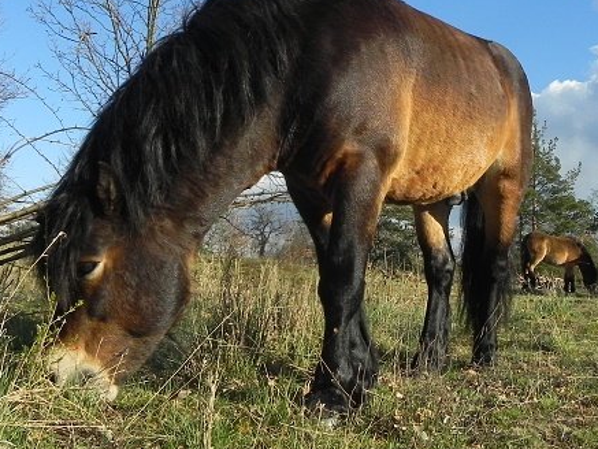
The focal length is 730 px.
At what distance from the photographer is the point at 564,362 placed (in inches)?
209

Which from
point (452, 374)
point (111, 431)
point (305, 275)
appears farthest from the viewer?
point (305, 275)

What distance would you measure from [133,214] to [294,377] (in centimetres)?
155

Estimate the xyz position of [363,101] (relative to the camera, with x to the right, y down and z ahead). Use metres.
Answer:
(0.33, -0.64, 3.77)

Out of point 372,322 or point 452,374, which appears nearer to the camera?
point 452,374

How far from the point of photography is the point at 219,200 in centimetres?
378

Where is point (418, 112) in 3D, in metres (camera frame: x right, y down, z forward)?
(0.72, -0.68, 4.40)

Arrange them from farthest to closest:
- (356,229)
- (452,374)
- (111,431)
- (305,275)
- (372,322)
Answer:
(305,275)
(372,322)
(452,374)
(356,229)
(111,431)

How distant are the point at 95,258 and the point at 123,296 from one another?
230 millimetres

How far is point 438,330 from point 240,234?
3.72 meters

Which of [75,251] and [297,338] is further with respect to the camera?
[297,338]

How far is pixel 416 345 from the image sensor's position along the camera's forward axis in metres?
5.98

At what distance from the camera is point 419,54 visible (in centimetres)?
442

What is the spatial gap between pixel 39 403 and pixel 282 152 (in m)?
1.68

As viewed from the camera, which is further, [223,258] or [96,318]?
[223,258]

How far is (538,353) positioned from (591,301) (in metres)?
6.46

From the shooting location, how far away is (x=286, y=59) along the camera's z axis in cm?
376

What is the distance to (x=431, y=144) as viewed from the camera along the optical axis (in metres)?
4.54

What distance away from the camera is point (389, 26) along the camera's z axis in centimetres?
420

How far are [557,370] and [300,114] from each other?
8.83 feet

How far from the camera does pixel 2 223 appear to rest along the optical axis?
585cm

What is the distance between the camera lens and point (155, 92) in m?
3.66

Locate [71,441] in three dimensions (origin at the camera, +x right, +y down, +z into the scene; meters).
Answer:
(-0.92, 0.88, 3.04)
